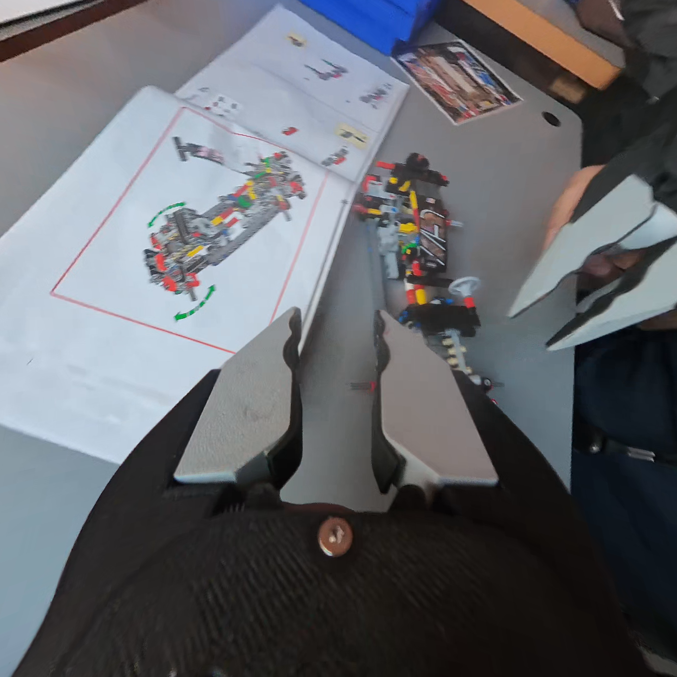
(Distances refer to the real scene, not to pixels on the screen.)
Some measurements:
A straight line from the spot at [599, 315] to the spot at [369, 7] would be 48 centimeters long.
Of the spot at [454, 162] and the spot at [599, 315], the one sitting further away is the spot at [454, 162].
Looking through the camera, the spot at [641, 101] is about 76 centimeters away.
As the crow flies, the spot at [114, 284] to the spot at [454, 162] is 39 centimeters.
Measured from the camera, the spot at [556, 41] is 46 centimeters away.
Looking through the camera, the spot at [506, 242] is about 33 centimeters away.
